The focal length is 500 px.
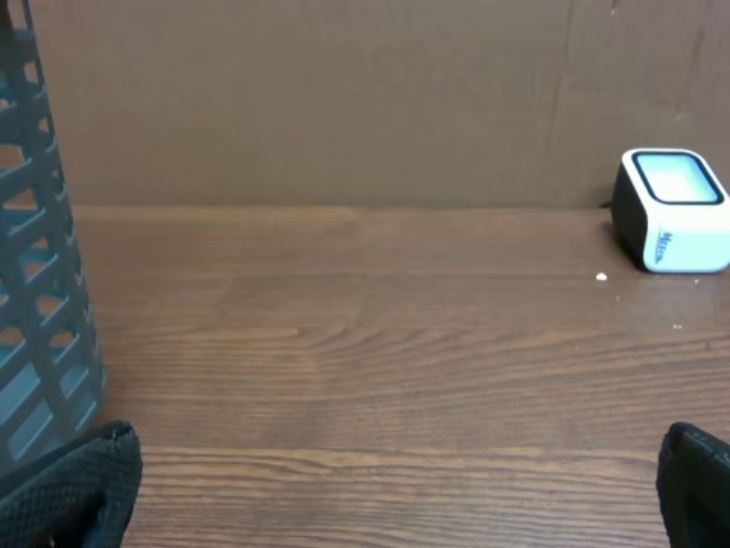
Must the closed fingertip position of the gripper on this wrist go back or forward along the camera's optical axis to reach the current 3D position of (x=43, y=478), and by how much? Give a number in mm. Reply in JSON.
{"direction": "back", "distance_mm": 22}

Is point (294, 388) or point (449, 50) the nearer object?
point (294, 388)

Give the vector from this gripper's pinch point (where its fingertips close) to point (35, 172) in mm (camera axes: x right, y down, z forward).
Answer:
(-142, -77, 119)

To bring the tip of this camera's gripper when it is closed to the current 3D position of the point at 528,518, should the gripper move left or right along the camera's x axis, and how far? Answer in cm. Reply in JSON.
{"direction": "right", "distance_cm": 8.4}

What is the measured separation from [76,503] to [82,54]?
0.645m

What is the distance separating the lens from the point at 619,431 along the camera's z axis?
306mm

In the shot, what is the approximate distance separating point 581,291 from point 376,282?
0.192 metres

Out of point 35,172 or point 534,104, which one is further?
point 534,104

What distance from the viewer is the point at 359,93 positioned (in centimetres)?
57.7

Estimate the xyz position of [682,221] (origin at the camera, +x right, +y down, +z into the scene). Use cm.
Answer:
(29.8, -4.9, 44.5)

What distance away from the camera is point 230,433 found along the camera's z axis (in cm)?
31.8

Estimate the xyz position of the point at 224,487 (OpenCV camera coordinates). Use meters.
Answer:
(-0.080, 0.121, 0.284)

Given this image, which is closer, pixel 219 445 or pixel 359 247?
pixel 219 445

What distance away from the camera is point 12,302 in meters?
0.209

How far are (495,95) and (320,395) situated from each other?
0.406 m

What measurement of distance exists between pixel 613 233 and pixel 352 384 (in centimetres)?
37.4

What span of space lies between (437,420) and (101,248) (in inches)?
16.41

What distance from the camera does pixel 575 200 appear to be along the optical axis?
0.611 m

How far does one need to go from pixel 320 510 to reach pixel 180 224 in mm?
422

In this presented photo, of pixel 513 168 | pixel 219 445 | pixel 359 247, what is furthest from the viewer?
pixel 513 168

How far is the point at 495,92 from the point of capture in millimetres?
561

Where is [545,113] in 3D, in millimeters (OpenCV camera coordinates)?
(211, -188, 567)

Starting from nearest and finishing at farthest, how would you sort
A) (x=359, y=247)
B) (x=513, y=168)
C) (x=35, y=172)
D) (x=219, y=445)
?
(x=35, y=172) → (x=219, y=445) → (x=359, y=247) → (x=513, y=168)

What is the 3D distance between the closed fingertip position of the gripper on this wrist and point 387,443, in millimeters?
224

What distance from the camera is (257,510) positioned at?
0.888 feet

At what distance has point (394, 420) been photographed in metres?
0.323

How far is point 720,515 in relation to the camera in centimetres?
6.9
